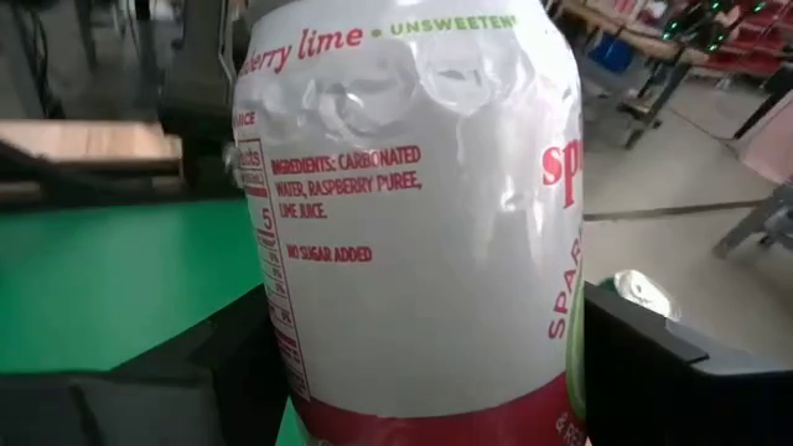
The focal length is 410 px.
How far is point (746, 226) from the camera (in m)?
2.381
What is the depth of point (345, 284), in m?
0.065
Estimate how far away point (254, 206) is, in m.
0.072
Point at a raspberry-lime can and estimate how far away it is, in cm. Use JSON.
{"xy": [409, 223], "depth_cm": 6.1}
